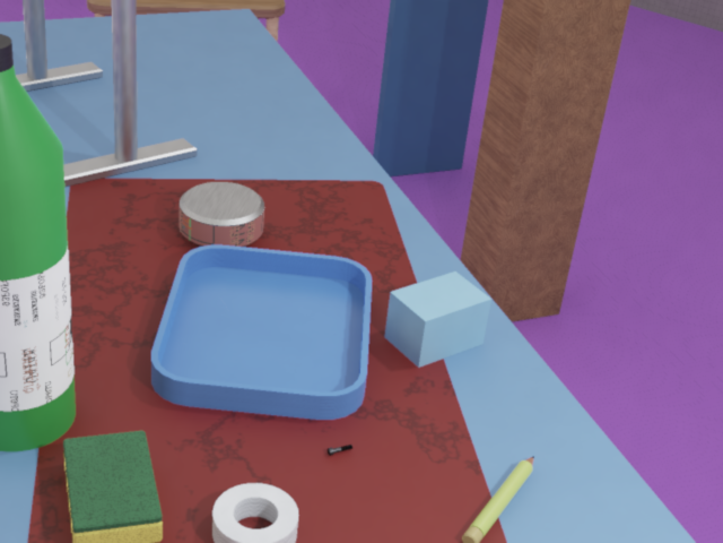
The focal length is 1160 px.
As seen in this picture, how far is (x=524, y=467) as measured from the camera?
89.5cm

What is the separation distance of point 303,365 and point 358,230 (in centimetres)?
24.6

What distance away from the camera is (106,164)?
1.24 meters

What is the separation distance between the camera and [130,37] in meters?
1.18

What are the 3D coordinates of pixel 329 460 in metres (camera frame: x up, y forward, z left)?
(-0.147, 0.897, 0.025)

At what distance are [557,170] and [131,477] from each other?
1564mm

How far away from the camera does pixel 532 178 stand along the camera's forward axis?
223.7 cm

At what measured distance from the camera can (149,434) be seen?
35.51 inches

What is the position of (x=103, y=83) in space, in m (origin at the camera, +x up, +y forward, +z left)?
(0.236, 1.445, 0.324)

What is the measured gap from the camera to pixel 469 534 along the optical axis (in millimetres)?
829

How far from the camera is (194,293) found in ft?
3.50

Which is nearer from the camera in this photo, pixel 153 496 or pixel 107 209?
pixel 153 496

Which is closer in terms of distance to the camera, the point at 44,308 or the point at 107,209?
the point at 44,308

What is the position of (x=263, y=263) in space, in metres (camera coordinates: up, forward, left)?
(0.008, 1.105, 0.093)

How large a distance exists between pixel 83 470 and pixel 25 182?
0.21 metres

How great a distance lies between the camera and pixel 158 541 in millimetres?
807

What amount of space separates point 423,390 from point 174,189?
402mm

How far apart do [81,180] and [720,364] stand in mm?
1568

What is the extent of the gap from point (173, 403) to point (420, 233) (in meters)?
0.37

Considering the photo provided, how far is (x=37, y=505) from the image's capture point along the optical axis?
2.713ft
